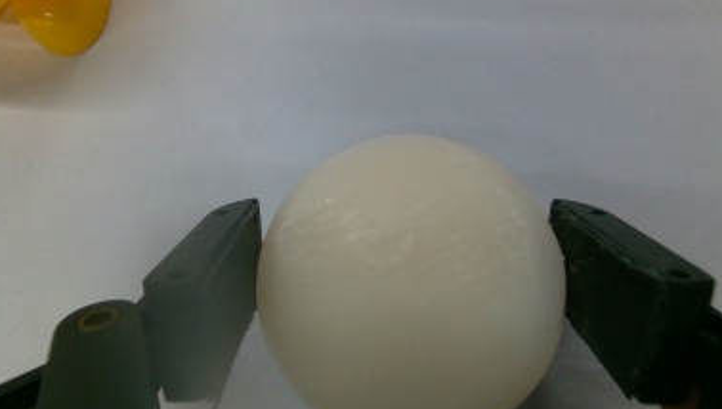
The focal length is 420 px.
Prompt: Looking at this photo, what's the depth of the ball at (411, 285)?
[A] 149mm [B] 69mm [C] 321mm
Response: [B]

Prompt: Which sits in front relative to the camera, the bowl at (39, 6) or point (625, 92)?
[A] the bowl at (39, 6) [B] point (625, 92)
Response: [B]

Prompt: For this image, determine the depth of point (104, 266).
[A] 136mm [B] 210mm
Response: [A]

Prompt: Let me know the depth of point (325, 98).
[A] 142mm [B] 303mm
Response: [A]

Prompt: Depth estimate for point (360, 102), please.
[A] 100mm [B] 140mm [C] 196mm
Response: [B]

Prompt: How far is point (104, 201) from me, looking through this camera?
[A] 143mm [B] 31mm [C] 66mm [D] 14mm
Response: [A]

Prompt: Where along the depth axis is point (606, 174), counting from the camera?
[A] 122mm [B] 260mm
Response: [A]

